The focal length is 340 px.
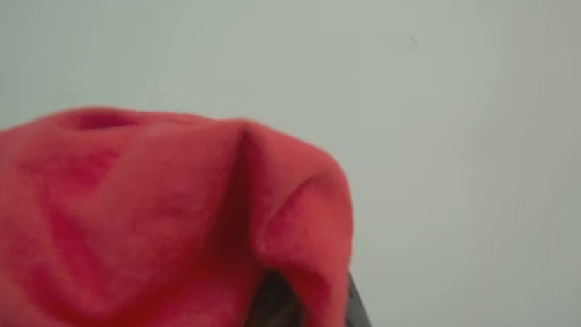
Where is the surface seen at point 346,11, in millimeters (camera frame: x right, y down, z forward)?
(65, -174, 419)

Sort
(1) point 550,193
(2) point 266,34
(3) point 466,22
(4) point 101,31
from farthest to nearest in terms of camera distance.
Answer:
(1) point 550,193 → (3) point 466,22 → (2) point 266,34 → (4) point 101,31

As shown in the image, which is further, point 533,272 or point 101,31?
point 533,272

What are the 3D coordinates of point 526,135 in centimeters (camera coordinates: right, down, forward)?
(39.0, -4.8, 54.4)

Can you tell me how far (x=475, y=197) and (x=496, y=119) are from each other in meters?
0.12

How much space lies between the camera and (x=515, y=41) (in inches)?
20.05

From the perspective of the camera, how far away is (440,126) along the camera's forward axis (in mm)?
482

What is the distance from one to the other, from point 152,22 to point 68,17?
2.78 inches

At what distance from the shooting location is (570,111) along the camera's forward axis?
574 mm

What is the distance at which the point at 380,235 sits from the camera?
18.44 inches

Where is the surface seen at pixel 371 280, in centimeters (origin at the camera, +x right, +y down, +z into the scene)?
(11.8, 17.0, 47.2)

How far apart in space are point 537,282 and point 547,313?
10.2cm

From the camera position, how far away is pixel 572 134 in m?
0.58

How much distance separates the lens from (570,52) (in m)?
0.55

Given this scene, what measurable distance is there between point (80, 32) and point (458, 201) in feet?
1.68

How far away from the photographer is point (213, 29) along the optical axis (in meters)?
0.37

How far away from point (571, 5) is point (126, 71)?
0.66 meters

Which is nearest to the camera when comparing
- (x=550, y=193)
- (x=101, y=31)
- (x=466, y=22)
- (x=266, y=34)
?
(x=101, y=31)

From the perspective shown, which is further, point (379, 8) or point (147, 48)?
point (379, 8)

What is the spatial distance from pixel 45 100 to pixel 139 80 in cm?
8.4

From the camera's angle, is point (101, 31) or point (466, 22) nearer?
point (101, 31)

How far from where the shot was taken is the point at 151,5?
1.164 feet

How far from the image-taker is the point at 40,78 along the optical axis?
1.082 feet
